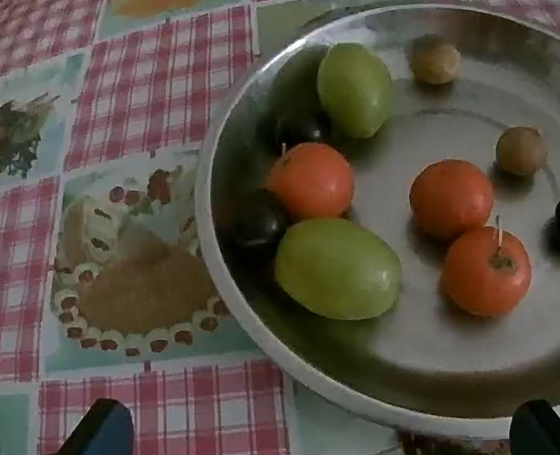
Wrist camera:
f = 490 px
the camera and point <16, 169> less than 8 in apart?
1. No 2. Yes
1
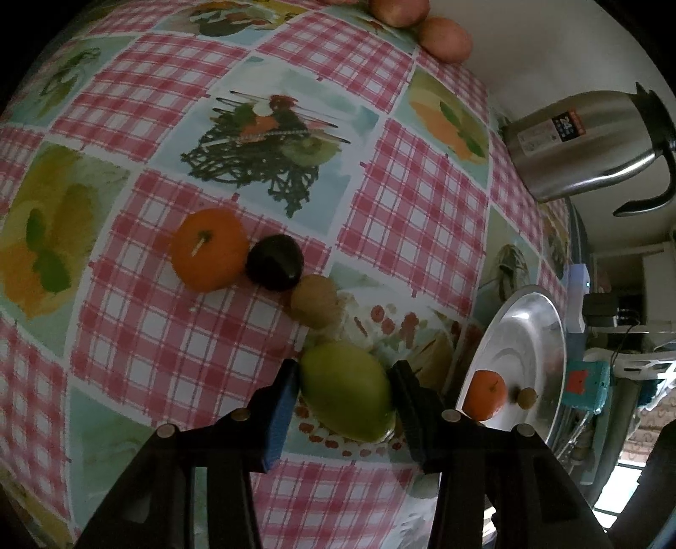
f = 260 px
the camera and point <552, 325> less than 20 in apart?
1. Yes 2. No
1
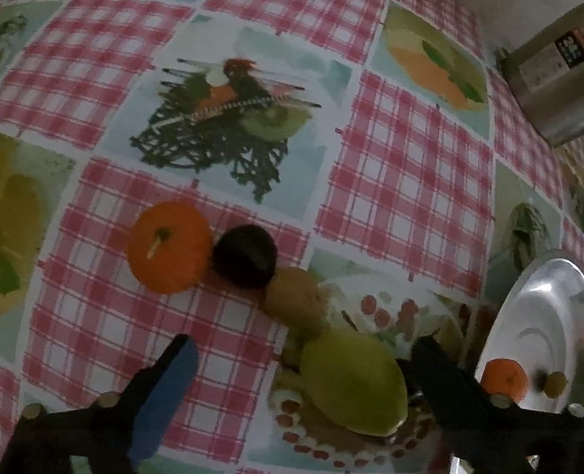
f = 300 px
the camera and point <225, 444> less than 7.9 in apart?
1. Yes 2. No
1
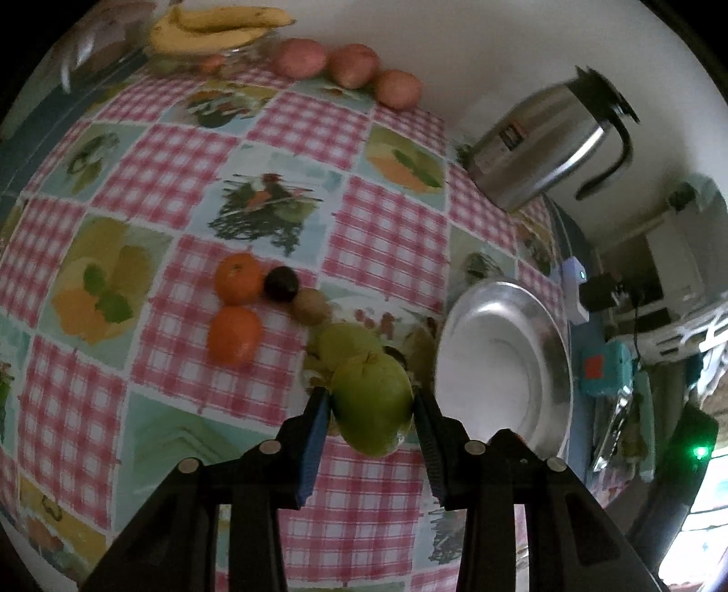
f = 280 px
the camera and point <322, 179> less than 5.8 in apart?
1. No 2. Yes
1
